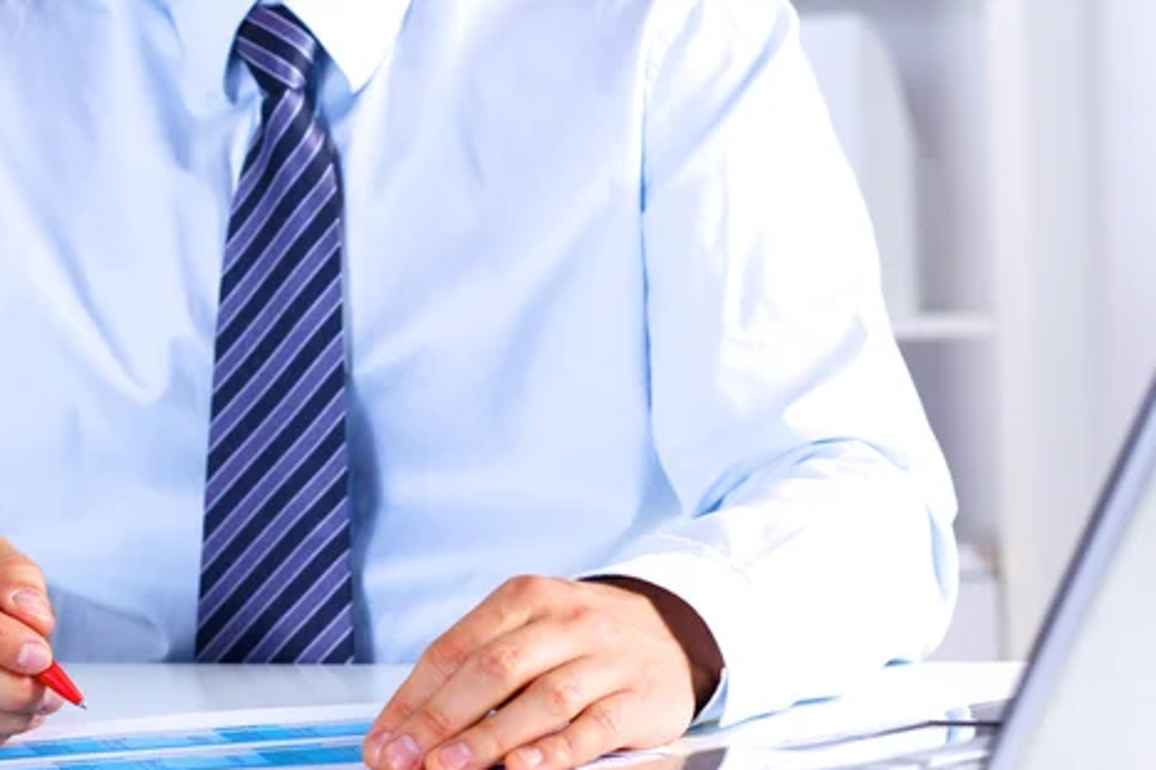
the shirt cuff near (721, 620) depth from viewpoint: 58in.
